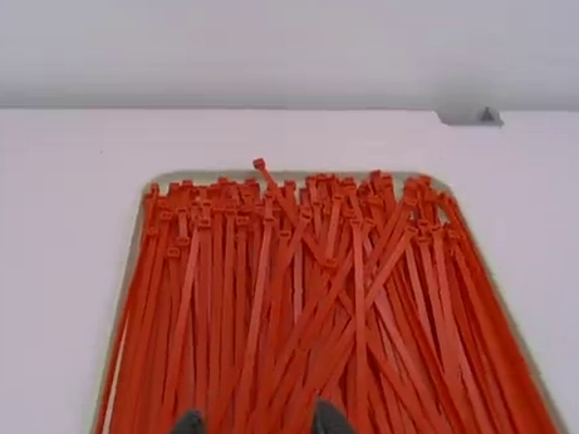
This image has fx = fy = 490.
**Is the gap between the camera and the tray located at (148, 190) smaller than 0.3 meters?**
no

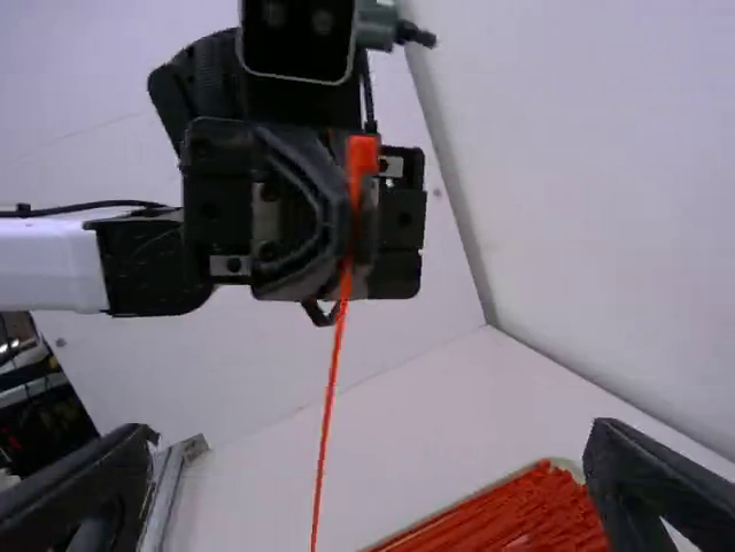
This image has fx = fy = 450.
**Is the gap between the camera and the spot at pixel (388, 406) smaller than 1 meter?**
yes

